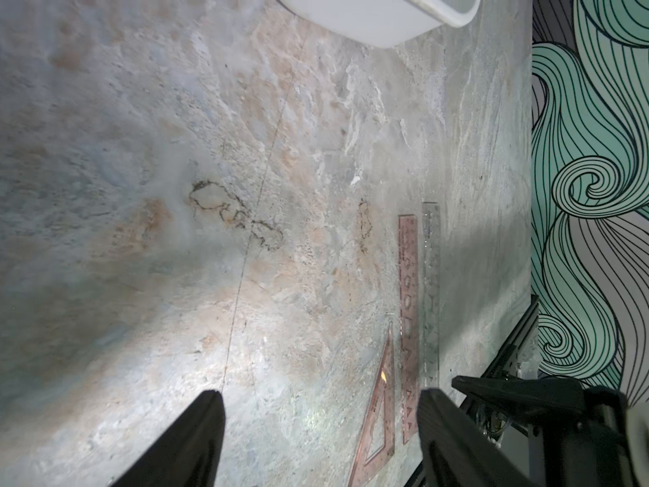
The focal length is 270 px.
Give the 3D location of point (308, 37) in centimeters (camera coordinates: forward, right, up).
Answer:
(17.5, -1.0, 12.2)

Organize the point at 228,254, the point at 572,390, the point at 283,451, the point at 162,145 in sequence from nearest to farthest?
the point at 162,145, the point at 228,254, the point at 283,451, the point at 572,390

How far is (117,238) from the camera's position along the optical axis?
11.2 cm

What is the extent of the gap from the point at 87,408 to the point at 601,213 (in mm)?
799

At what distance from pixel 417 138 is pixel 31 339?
0.948 feet

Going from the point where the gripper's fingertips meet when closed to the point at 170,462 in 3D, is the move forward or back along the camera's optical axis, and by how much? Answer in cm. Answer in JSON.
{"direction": "back", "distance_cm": 3.2}

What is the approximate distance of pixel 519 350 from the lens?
53.0cm

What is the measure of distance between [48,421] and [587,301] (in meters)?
0.839

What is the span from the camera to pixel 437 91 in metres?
0.289

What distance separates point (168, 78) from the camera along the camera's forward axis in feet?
0.404

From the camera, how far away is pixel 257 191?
154mm

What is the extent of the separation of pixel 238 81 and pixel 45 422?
0.161m

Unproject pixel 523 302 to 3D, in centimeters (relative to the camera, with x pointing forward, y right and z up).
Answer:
(56.5, 41.0, -11.4)

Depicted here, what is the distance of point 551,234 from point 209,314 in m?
0.742

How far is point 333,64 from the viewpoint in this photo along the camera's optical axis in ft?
0.622

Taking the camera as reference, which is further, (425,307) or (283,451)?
(425,307)

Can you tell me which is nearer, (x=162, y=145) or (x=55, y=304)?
(x=55, y=304)

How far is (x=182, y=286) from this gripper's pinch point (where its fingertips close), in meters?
0.082

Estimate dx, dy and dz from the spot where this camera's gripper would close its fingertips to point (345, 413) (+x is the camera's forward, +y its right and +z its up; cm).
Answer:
(11.6, 1.7, -7.2)

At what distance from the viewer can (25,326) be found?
0.095 metres

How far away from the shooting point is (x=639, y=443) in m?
0.177

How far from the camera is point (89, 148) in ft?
0.347

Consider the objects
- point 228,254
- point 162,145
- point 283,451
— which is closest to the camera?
point 162,145

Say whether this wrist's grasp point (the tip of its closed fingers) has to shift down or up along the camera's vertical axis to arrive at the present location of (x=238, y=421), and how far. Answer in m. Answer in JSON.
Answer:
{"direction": "down", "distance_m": 0.041}

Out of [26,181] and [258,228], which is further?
[258,228]

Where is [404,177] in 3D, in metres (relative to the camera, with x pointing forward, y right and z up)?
(0.253, 0.073, 0.057)

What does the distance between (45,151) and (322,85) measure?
148 millimetres
